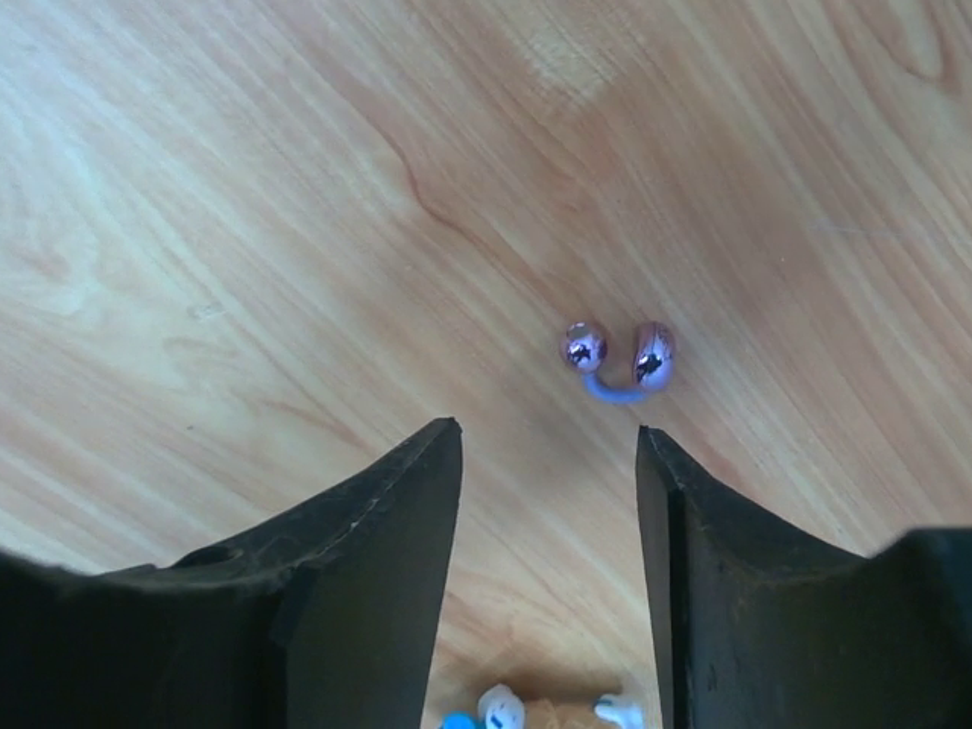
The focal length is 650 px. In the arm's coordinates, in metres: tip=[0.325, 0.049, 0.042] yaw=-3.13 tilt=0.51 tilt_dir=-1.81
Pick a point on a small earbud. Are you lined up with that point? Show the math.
Small earbud: pixel (585, 350)
Spot straight below the gripper: (535, 383)
Gap right in the picture: about 0.013 m
Gap up in the picture: about 0.010 m
Picture right, in the arm's axes = (cos(yaw), sin(yaw)) = (cos(-3.13), sin(-3.13)) = (-1.000, -0.012)
Picture up, in the arm's axes = (-sin(yaw), cos(yaw)) = (0.012, -1.000)
Move = gap right * picture right + gap up * picture up = 0.013 * (-1.000, -0.012) + 0.010 * (0.012, -1.000) = (-0.013, -0.010) m
Goal = tip + move = (0.325, 0.049) + (-0.013, -0.010) = (0.312, 0.039) m
Distance to move = sqrt((-0.013)^2 + (-0.010)^2) = 0.016 m
Lined up (within 0.02 m)? 0.016 < 0.02, so yes
